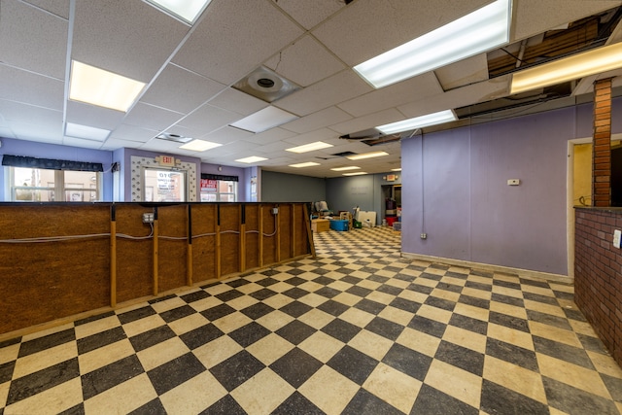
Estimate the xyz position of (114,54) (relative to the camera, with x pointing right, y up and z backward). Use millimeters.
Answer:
(-1976, 1532, -2184)

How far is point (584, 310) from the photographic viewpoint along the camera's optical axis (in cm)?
237

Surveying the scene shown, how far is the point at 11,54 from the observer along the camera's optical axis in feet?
7.09

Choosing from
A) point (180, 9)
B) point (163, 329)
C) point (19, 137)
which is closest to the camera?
point (180, 9)

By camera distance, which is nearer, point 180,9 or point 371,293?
point 180,9

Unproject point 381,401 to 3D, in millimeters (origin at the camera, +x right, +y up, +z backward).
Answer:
(444, -1226, -1371)

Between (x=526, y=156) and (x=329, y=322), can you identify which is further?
(x=526, y=156)

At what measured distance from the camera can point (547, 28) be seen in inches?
72.3

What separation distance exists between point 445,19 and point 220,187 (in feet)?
30.2

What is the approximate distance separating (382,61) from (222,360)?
3.26 metres

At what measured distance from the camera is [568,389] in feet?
4.79

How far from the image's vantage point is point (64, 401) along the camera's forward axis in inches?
53.2

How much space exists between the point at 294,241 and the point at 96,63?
3.95 meters

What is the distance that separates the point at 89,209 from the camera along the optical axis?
242cm

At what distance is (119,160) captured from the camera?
6055 millimetres

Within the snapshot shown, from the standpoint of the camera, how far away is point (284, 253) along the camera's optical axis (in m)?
4.72

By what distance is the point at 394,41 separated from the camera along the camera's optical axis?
199 centimetres

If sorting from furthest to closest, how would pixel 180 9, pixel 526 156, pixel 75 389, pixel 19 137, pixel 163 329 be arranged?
pixel 19 137, pixel 526 156, pixel 163 329, pixel 180 9, pixel 75 389

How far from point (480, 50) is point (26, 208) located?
4641 mm

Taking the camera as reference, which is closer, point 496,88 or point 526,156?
point 496,88

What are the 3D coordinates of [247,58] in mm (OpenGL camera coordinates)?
(-655, 1529, -2236)

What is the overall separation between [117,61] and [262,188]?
8.42m

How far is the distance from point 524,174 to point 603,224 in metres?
2.03
